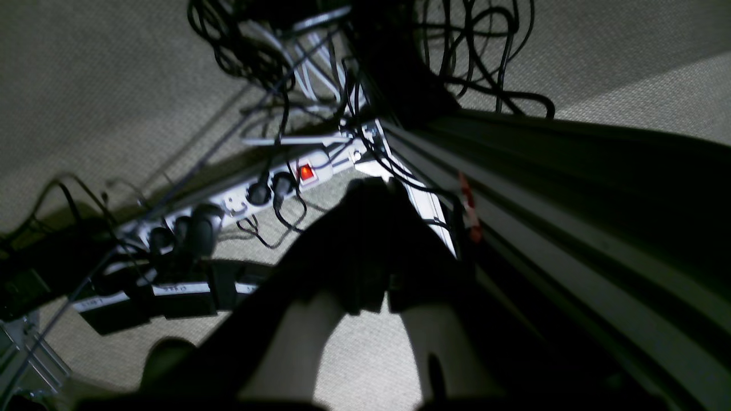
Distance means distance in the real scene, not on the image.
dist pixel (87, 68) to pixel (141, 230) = 26.0 cm
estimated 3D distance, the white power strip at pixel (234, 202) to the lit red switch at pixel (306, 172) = 12.5 cm
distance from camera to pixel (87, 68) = 46.6 cm
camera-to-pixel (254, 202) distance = 47.9 cm
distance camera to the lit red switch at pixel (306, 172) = 48.2 cm
